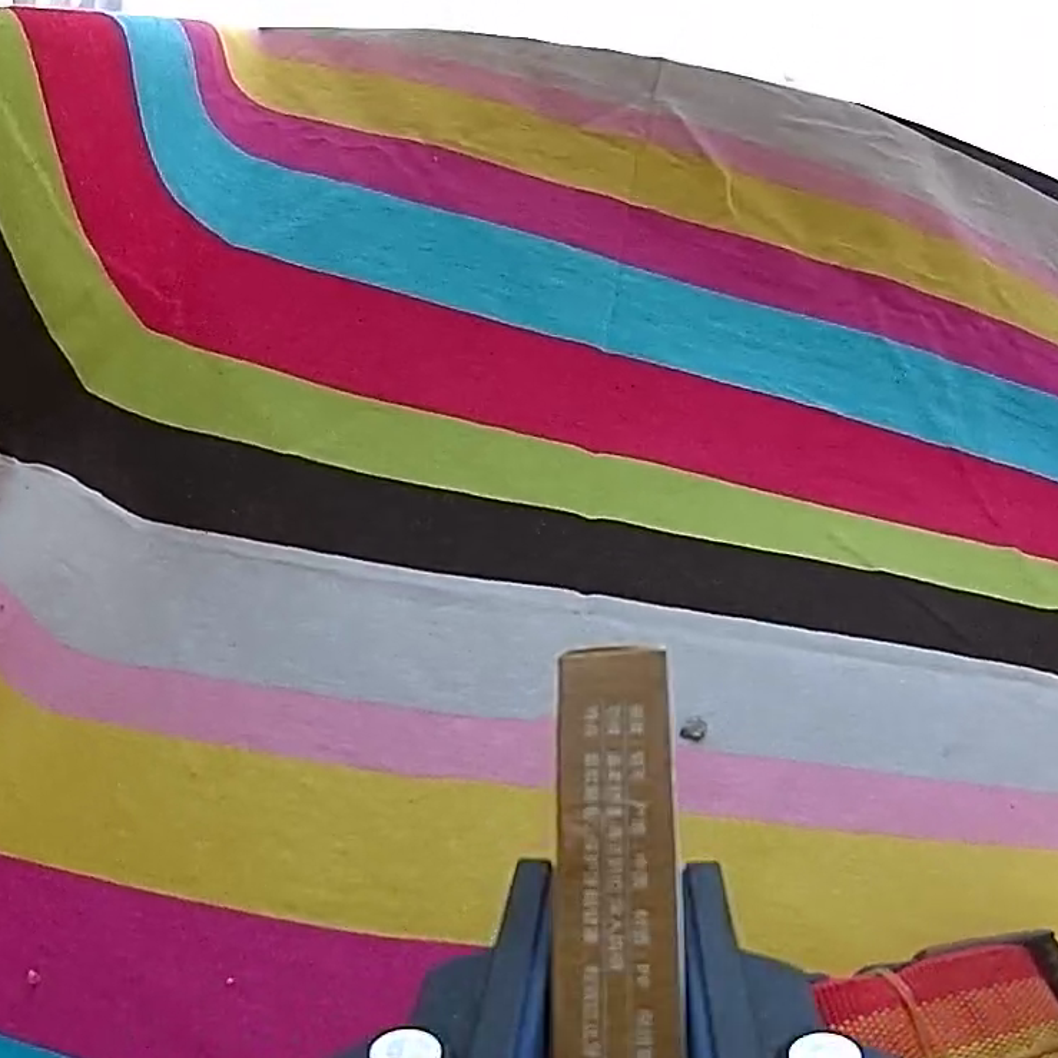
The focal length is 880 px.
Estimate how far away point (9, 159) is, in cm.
19.6
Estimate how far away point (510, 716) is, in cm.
22.8
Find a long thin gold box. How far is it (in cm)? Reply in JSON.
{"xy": [617, 853], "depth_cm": 10.1}
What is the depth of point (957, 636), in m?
0.299
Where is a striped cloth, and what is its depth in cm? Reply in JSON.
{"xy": [324, 510], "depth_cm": 27.4}
